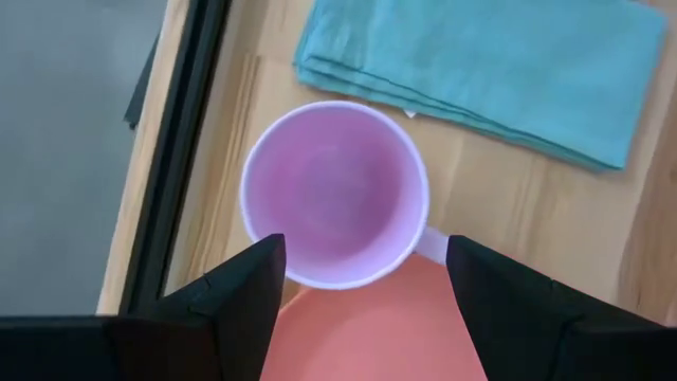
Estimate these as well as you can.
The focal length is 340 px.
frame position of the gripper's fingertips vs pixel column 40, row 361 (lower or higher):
Higher.
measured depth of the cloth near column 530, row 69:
0.236 m.
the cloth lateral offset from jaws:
0.121 m to the right.
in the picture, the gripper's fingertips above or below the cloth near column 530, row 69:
Below.
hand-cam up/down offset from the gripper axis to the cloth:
0.056 m up.
